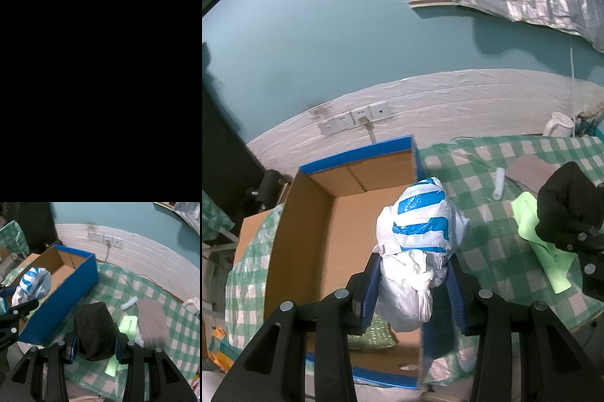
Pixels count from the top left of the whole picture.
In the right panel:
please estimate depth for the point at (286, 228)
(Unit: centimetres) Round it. about 27 cm
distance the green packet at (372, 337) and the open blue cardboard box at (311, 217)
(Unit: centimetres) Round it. about 24 cm
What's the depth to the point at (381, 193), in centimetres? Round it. about 37 cm
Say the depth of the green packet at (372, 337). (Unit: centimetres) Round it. about 22 cm
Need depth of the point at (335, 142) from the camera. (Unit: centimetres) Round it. about 86 cm
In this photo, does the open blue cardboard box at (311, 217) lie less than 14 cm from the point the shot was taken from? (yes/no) no
